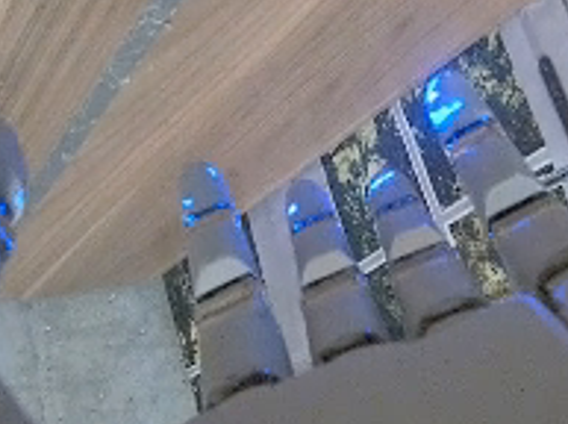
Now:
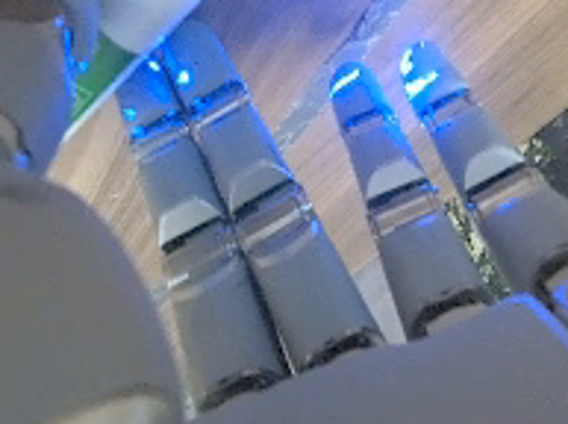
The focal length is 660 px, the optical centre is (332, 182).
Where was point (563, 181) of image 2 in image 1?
hidden
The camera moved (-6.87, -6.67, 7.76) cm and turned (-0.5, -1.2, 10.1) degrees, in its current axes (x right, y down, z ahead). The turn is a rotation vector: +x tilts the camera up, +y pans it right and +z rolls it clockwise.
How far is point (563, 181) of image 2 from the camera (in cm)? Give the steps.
Match in image 1: hidden, so can't triangulate
Estimated depth: about 46.4 cm
